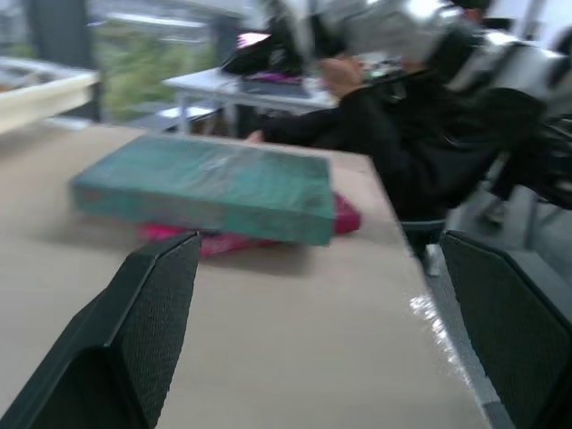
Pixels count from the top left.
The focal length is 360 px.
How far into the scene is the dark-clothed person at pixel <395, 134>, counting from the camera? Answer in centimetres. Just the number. 84
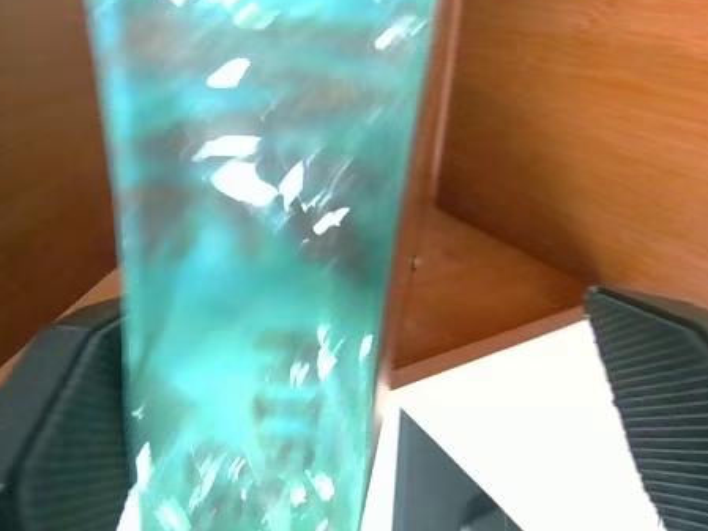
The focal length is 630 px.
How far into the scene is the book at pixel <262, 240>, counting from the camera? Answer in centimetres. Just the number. 7
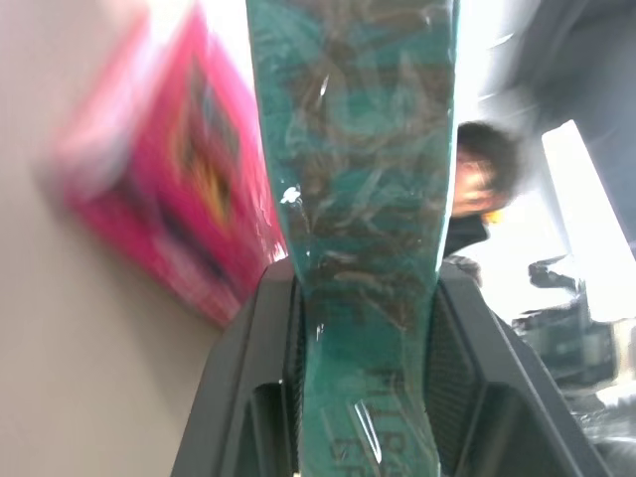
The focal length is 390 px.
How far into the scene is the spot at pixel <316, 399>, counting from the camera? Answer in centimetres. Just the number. 8
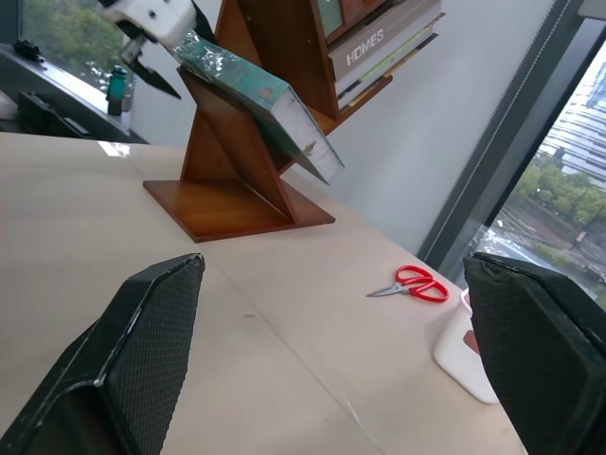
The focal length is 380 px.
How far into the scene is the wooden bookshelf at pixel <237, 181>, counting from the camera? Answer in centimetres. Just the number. 65
